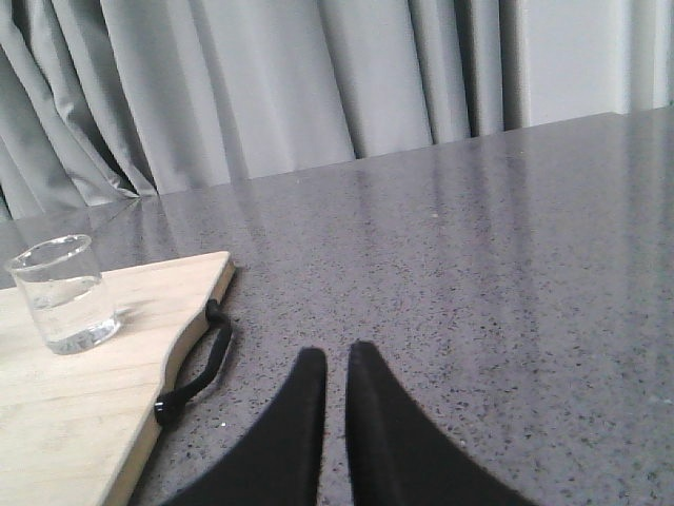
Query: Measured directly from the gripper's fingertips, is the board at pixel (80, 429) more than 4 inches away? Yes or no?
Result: Yes.
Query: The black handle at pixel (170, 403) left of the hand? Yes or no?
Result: Yes.
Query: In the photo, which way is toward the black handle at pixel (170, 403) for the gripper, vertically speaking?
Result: Down.
